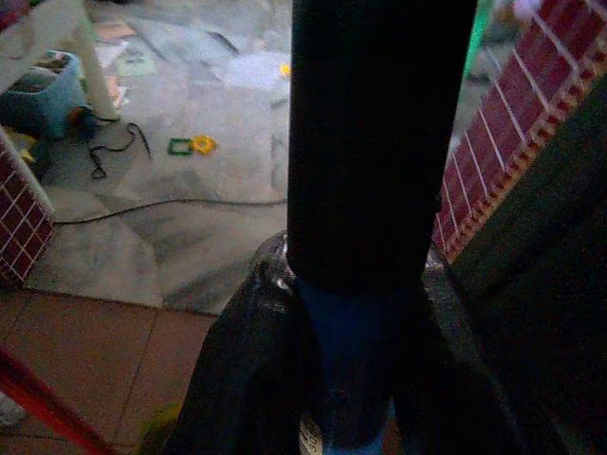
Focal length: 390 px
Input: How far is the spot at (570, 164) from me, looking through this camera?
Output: The spot at (570, 164) has a depth from the camera of 0.485 meters.
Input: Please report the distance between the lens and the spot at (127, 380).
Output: The spot at (127, 380) is at a depth of 0.780 meters.
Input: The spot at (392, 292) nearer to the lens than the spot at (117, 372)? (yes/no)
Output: yes
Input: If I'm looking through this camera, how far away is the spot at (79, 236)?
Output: Seen from the camera, the spot at (79, 236) lies at a depth of 0.944 meters.
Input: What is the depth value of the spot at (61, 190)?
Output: The z-distance from the camera to the spot at (61, 190) is 1.017 meters.
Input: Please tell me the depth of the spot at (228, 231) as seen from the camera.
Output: The depth of the spot at (228, 231) is 1.008 meters.
